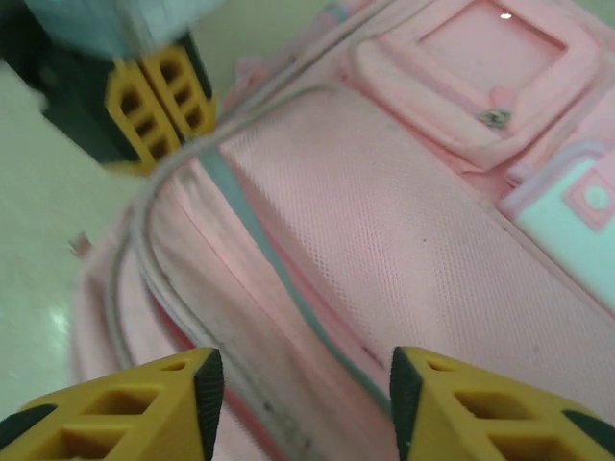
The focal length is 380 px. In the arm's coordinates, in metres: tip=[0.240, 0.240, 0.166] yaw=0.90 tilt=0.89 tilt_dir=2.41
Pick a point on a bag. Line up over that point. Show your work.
Bag: pixel (310, 239)
Where the gripper would land: (296, 377)
Gap right in the image ~ 0.005 m
Gap up in the image ~ 0.061 m
Image right, in the arm's axes = (cos(yaw), sin(yaw)) = (cos(0.90), sin(0.90)) = (0.622, 0.783)
Image up, in the arm's axes = (-sin(yaw), cos(yaw)) = (-0.783, 0.622)
Move = gap right * image right + gap up * image up = 0.005 * (0.622, 0.783) + 0.061 * (-0.783, 0.622) = (-0.045, 0.042) m
New position = tip + move = (0.240, 0.240) + (-0.045, 0.042) = (0.195, 0.282) m
Length of the move = sqrt((-0.045)**2 + 0.042**2) = 0.062 m
Lined up before moving (within 0.02 m)? 0.062 >= 0.02, so no
